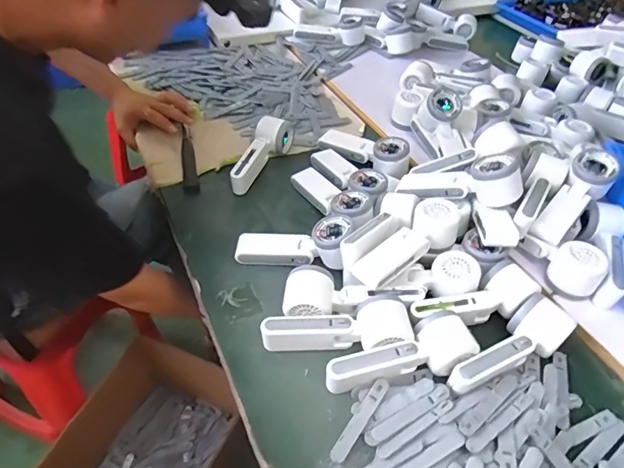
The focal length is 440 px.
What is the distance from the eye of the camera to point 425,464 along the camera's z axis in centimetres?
42.1

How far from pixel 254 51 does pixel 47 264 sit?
0.664 meters

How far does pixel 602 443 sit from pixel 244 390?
0.377m

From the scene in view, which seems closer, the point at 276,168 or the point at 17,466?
the point at 276,168

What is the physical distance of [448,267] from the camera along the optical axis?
54.6 cm

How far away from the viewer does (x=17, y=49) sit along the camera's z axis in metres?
0.506

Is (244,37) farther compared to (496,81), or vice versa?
(244,37)

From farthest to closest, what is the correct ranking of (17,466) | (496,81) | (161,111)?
(17,466)
(496,81)
(161,111)

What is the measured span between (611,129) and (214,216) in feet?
2.607

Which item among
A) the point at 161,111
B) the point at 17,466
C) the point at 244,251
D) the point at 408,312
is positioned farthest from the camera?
the point at 17,466

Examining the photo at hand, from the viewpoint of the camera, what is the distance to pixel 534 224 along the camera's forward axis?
588 millimetres

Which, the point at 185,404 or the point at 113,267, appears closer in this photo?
the point at 113,267

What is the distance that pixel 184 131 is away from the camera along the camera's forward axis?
2.638 feet

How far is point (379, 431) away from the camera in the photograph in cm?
44.4

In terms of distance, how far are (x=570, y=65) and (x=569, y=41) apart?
0.430 feet

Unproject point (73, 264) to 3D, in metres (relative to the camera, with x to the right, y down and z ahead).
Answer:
(-0.401, 0.052, 0.743)

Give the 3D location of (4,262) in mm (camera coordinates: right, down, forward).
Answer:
(-450, 41, 646)

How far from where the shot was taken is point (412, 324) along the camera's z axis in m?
0.505

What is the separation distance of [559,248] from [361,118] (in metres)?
0.447

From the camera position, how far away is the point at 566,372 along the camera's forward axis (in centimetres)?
50.4

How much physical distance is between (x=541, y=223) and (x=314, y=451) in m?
0.407

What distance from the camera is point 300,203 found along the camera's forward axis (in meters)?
0.700

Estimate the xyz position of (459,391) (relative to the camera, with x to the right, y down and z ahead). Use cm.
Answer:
(15.9, 17.0, 47.7)
